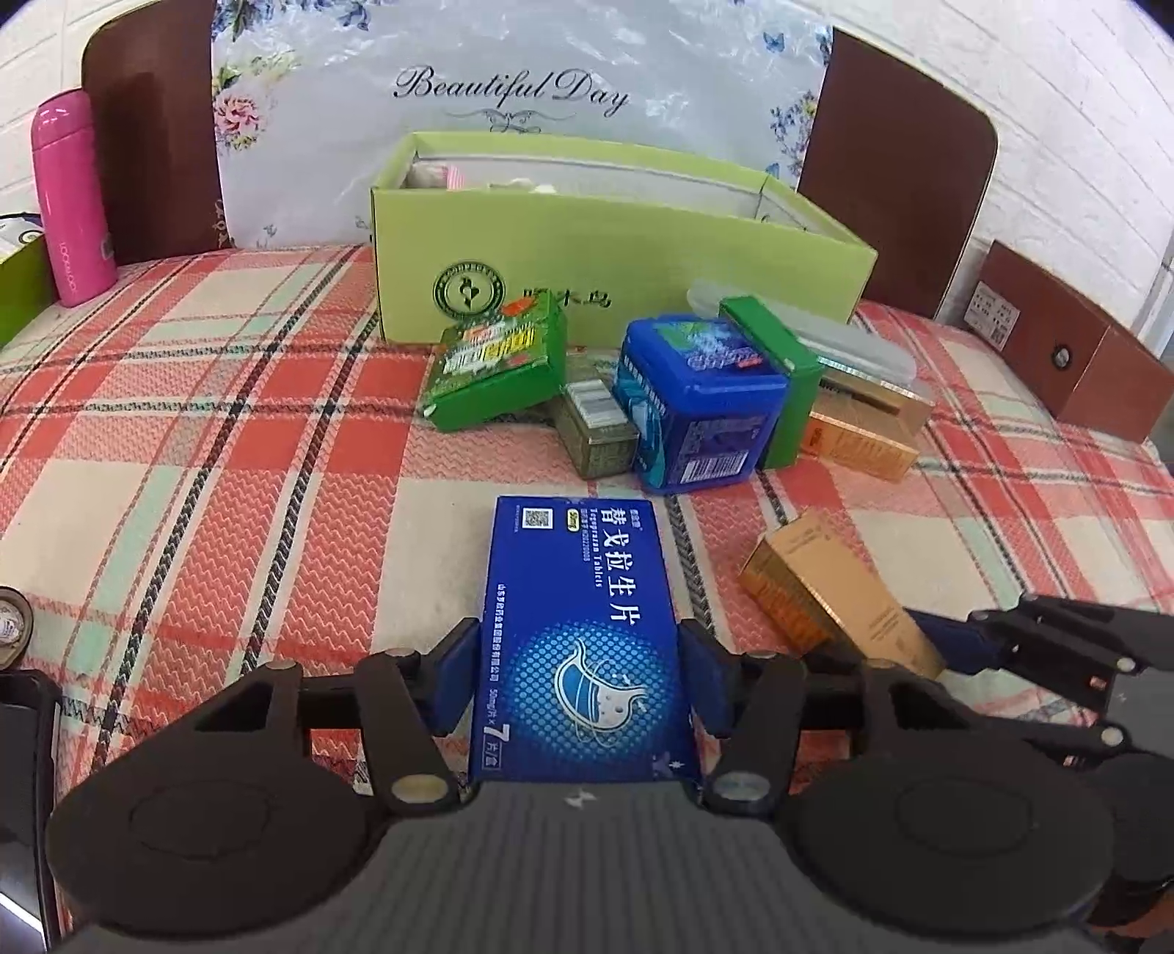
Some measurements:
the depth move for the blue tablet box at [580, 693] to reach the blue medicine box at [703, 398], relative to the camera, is farther
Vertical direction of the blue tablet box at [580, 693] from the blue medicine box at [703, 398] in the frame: down
